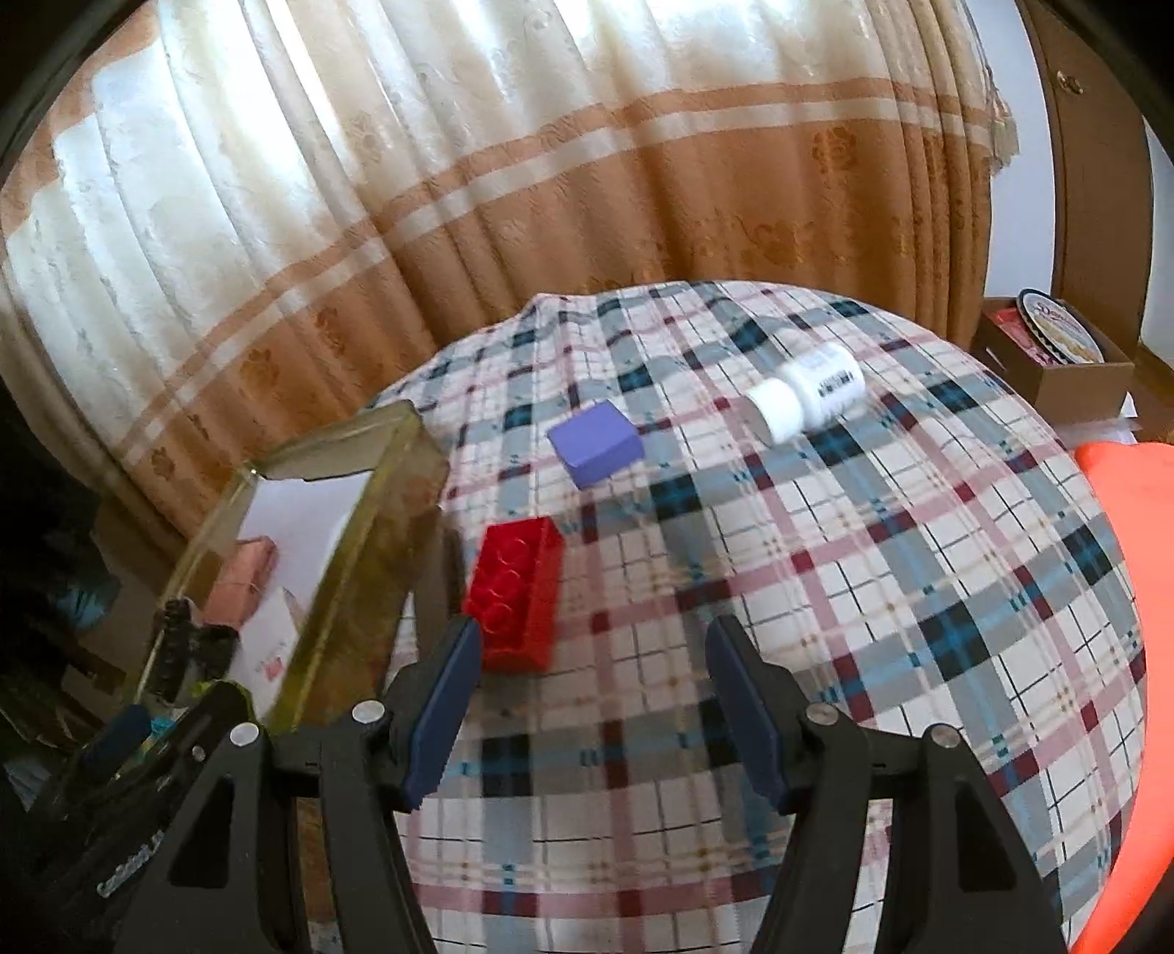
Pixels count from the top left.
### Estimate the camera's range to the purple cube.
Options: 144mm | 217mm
217mm

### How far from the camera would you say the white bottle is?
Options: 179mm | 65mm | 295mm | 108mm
179mm

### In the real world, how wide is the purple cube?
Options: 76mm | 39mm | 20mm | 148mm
39mm

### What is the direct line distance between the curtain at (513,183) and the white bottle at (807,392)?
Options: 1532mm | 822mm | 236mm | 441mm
441mm

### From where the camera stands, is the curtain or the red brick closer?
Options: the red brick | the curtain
the red brick

